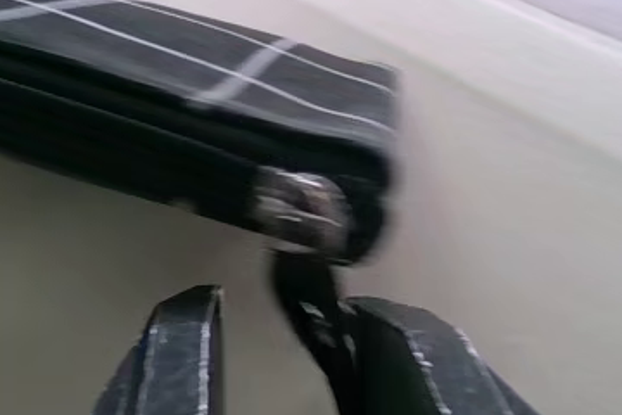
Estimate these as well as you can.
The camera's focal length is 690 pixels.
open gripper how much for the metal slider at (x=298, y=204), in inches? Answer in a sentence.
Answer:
In reality, the metal slider at (x=298, y=204) is 0.5 inches wide.
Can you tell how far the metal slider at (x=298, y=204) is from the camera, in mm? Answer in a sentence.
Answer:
Relative to the camera, the metal slider at (x=298, y=204) sits at a depth of 90 millimeters.
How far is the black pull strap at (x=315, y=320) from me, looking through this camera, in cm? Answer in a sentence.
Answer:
Seen from the camera, the black pull strap at (x=315, y=320) lies at a depth of 9.5 centimeters.
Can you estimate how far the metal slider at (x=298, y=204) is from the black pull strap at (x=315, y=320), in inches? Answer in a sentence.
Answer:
distance from the black pull strap at (x=315, y=320) to the metal slider at (x=298, y=204) is roughly 0.7 inches
